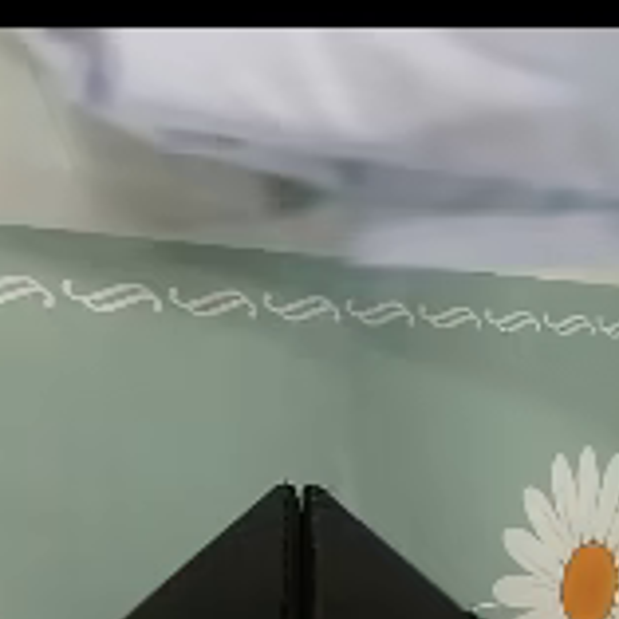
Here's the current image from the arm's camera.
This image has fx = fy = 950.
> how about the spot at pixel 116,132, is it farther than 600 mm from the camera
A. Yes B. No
B.
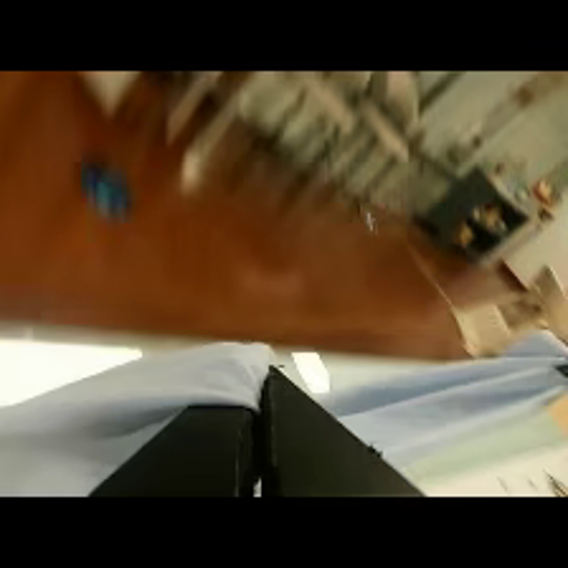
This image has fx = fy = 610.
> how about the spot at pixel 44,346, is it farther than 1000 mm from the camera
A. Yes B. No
B.
